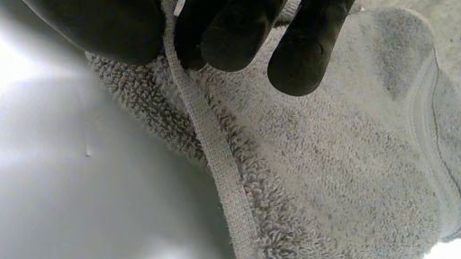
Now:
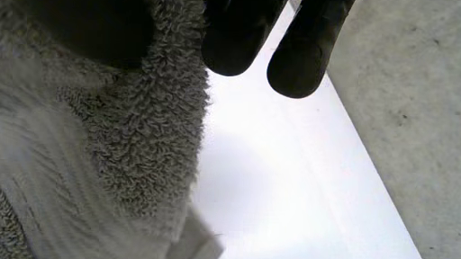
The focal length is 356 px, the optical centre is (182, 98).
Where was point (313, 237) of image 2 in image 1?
out of view
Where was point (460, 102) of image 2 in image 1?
out of view
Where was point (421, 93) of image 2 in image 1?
out of view
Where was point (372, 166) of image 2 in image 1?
out of view
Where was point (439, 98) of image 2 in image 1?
out of view
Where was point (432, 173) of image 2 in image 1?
out of view
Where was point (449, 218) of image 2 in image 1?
out of view
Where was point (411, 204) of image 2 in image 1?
out of view
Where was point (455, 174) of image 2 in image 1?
out of view
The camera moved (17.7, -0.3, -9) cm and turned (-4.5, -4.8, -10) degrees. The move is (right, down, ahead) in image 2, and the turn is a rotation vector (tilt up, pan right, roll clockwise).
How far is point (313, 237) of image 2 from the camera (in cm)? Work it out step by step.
In image 1: out of view, so can't triangulate
Depth ≈ 43.2 cm
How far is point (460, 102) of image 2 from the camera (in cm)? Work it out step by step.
In image 1: out of view, so can't triangulate
Depth ≈ 48.8 cm
